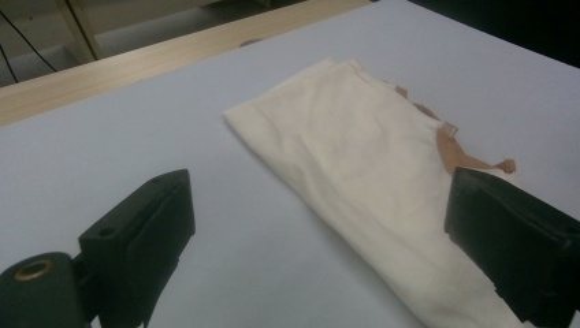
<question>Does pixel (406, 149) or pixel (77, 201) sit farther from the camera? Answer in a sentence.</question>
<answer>Checking pixel (406, 149) against pixel (77, 201), the farther from the camera turns out to be pixel (406, 149).</answer>
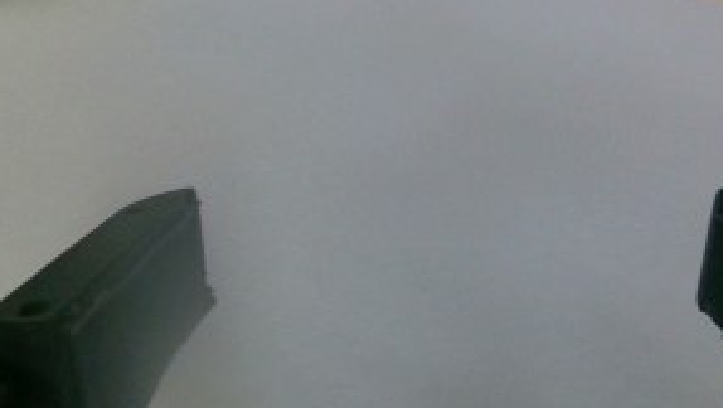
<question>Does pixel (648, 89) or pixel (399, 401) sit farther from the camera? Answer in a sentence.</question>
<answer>Checking pixel (648, 89) against pixel (399, 401), the farther from the camera turns out to be pixel (648, 89).</answer>
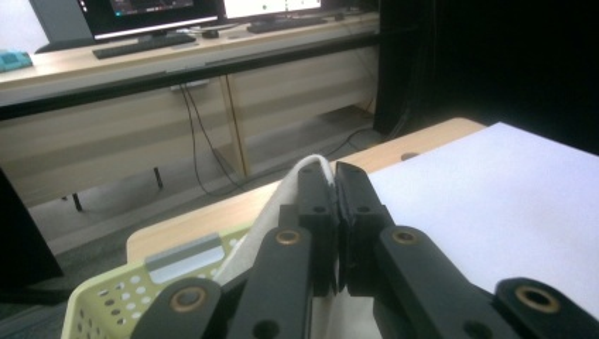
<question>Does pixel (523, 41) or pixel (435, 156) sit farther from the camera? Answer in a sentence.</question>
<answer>Checking pixel (523, 41) against pixel (435, 156), the farther from the camera turns out to be pixel (523, 41).</answer>
